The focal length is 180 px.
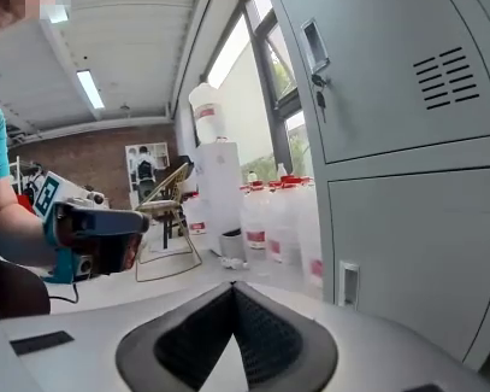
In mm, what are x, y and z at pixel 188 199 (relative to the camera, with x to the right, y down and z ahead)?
(-498, 33, 1552)

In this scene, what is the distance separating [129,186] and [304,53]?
15.361 feet

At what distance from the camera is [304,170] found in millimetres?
1460

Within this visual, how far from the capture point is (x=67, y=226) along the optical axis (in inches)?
7.21

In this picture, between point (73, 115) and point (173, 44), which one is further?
point (73, 115)

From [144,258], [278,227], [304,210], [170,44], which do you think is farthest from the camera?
[170,44]

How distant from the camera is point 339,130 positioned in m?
0.273

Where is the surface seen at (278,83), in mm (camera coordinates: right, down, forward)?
(307, -987, 1447)

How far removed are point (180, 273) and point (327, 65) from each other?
1.248 meters

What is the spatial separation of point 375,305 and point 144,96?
4.791 meters

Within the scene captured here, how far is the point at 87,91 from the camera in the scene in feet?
7.425

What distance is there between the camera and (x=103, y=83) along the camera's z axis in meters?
2.590

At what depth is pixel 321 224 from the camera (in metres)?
0.341

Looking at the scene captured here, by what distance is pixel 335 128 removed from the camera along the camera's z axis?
28.0 cm

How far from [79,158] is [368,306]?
17.910 feet

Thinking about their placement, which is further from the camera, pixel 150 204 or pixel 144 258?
pixel 144 258

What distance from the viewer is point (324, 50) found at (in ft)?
0.828

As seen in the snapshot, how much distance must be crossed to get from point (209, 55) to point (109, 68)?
1806 millimetres

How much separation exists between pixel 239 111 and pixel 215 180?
124.2 centimetres

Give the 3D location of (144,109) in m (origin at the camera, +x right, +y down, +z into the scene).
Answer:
(-2.577, -2.265, 4.053)

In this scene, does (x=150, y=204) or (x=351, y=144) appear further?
(x=150, y=204)

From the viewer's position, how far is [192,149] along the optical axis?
3.664 metres

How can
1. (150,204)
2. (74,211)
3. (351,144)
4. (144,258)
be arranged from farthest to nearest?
(144,258)
(150,204)
(351,144)
(74,211)
